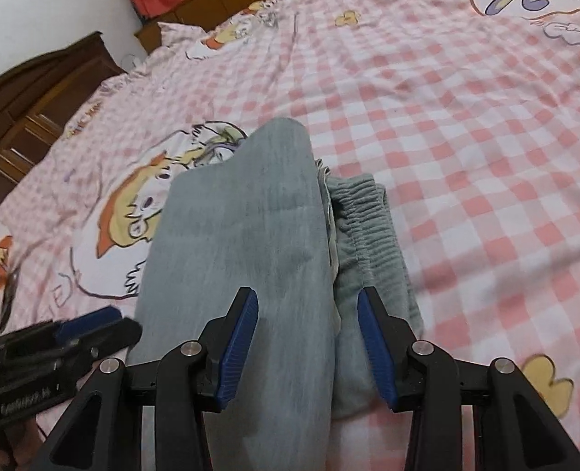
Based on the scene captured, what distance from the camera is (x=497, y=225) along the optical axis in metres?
0.129

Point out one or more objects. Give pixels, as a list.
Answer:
- dark headboard [33,96]

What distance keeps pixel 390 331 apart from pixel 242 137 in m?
0.242

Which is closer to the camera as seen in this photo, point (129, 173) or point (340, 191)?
point (340, 191)

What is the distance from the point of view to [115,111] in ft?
2.221

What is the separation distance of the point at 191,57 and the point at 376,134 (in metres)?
0.648

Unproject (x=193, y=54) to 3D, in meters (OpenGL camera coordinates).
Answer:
(-0.268, 0.480, -0.618)

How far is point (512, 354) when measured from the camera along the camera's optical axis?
3.75 inches

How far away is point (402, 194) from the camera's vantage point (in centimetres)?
18.0

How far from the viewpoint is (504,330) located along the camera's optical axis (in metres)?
0.105

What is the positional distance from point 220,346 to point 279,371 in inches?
1.52

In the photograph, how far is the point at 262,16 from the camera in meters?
0.614

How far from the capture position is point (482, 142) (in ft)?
0.564

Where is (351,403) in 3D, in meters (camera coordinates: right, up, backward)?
(0.026, -0.075, -0.109)

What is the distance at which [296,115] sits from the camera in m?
0.274

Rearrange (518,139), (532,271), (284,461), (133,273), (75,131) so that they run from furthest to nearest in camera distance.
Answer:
(75,131) → (133,273) → (518,139) → (532,271) → (284,461)

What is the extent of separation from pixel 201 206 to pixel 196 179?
3.3 centimetres

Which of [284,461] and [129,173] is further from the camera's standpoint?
[129,173]
